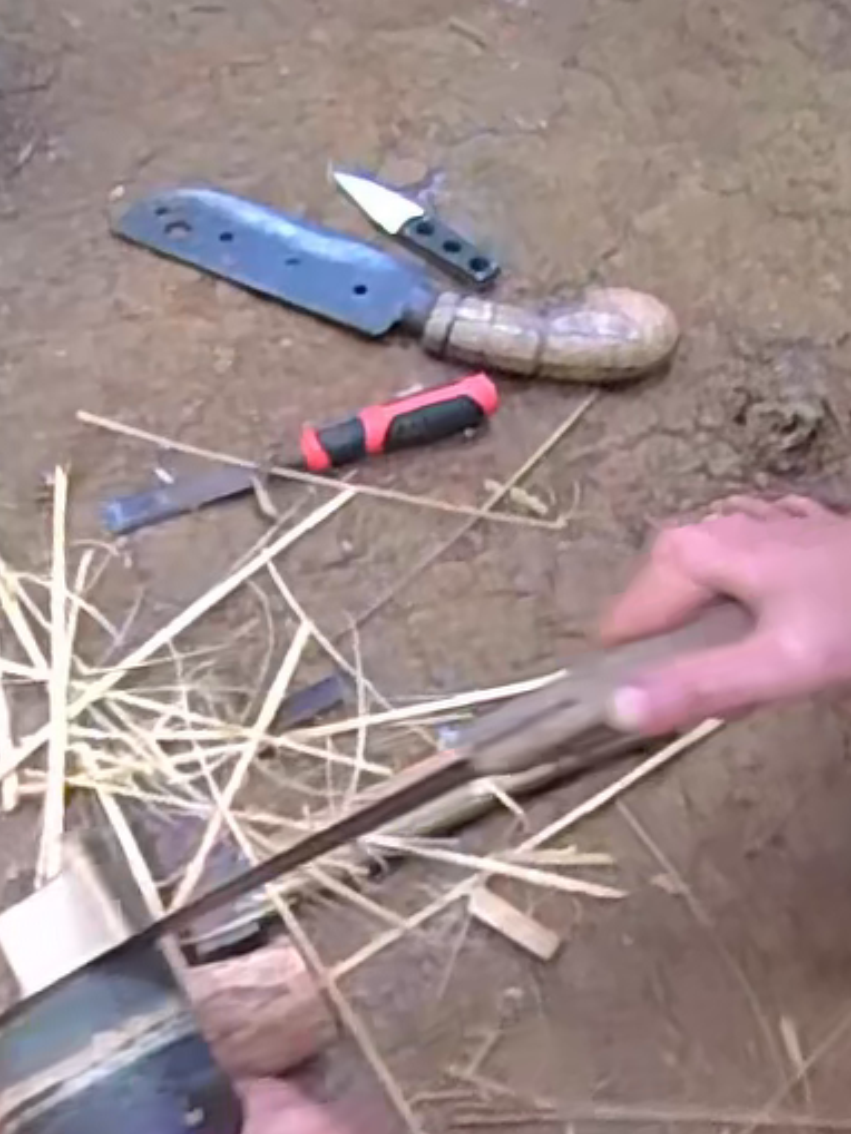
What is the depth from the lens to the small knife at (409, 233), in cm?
86.9
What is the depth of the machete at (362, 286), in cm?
81.8
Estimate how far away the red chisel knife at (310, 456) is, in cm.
73.8
